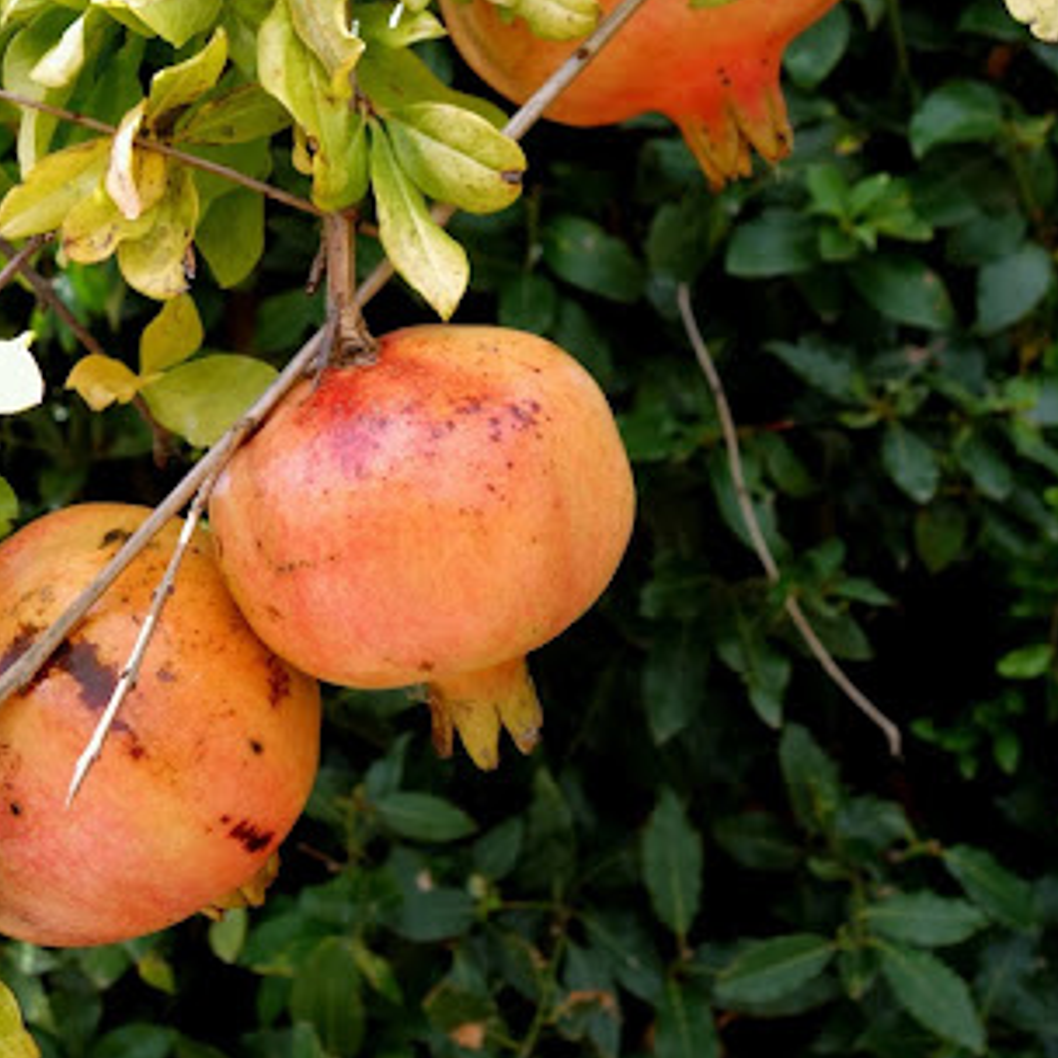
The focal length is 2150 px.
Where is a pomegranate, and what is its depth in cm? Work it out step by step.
Position in the image: (429, 523)
Edges: (266, 642), (600, 398)
Apparent size = sqrt((600 - 266)^2 + (642 - 398)^2) = 414 px
Actual size: about 8.4 cm
Distance = focal length * actual size / apparent size = 2150 * 8.4 / 414 = 43.6 cm
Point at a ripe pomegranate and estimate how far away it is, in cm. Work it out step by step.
Position in the image: (158, 753)
Edges: (64, 509), (165, 924)
Apparent size = sqrt((165 - 64)^2 + (924 - 509)^2) = 427 px
Actual size: about 8.9 cm
Distance = focal length * actual size / apparent size = 2150 * 8.9 / 427 = 44.8 cm
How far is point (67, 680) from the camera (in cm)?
44.5
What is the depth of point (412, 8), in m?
0.439
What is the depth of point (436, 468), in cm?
42.8
